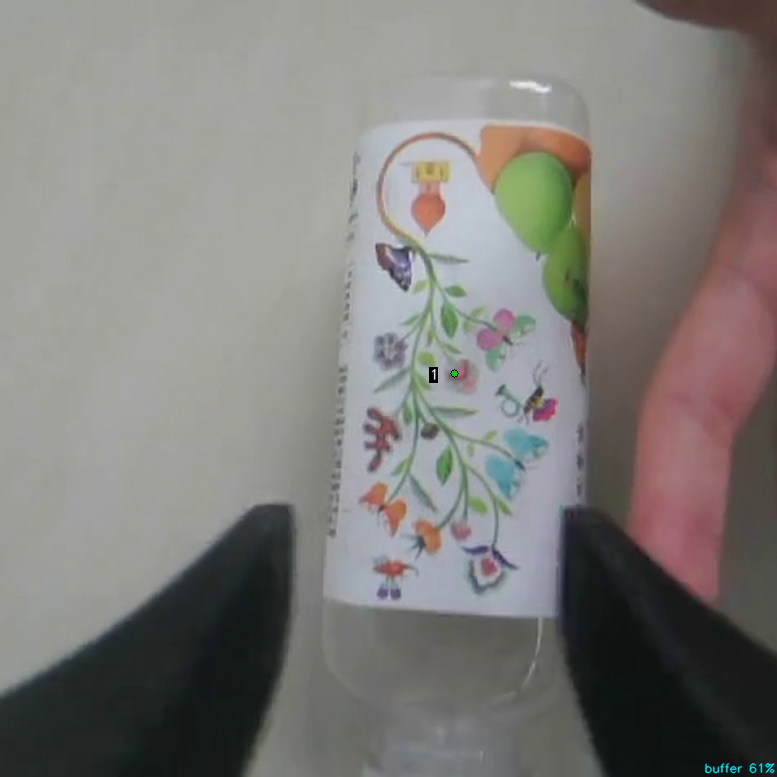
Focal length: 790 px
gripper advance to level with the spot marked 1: 2.8 in
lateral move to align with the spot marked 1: 0.2 in to the right
